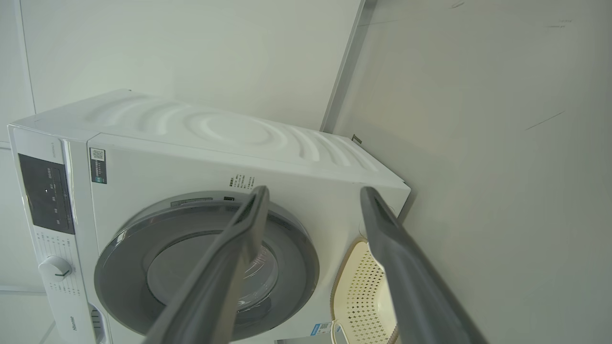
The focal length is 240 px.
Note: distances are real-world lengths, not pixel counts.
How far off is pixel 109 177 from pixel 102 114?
0.171m

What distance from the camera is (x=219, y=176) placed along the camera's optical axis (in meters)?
0.436

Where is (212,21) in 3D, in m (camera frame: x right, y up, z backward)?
(-0.319, 0.516, -0.808)

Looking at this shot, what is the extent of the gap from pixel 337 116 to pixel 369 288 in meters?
0.749

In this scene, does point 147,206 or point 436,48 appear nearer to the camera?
point 147,206

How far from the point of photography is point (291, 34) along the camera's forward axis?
2.897 feet

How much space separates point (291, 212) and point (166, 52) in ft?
2.470

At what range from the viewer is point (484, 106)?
46.6cm

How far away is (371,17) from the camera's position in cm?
94.7

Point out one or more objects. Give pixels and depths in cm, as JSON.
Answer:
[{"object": "pale strip", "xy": [191, 201], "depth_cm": 44.1}]

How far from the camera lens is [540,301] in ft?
1.092

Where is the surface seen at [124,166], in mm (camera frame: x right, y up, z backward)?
(-292, 5, -378)

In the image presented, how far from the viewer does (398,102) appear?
28.18 inches

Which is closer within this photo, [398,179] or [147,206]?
[147,206]

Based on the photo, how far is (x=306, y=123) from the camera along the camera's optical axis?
3.469ft

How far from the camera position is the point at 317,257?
0.533 meters

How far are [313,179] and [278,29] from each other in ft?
2.193

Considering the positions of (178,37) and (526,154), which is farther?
(178,37)
